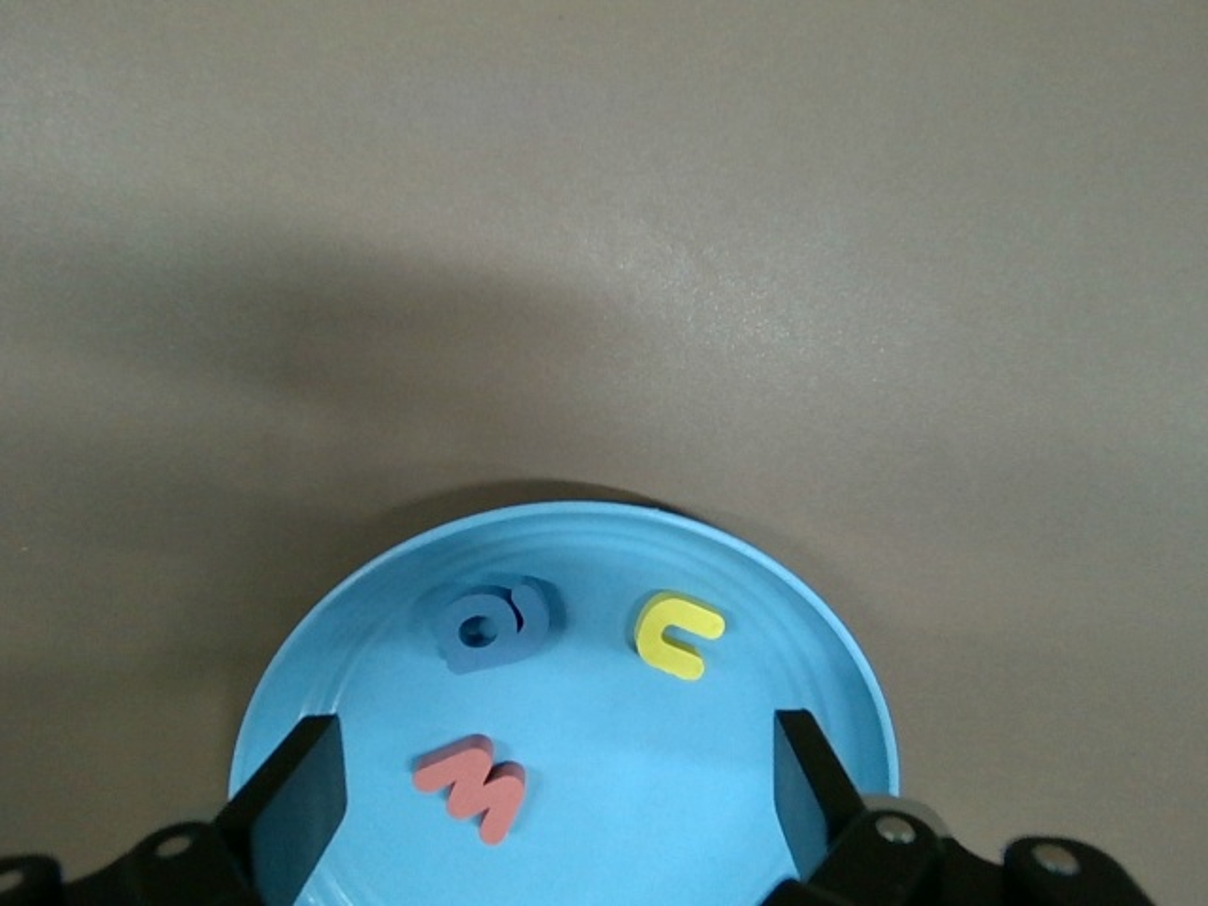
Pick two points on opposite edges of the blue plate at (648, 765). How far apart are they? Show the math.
True size ≈ 17.7 cm
Opposite edges: (251, 704), (884, 704)
Size in the image = 884 - 251 = 633 px
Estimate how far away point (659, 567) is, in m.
0.215
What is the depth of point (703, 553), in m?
0.210
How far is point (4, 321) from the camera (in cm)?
20.0
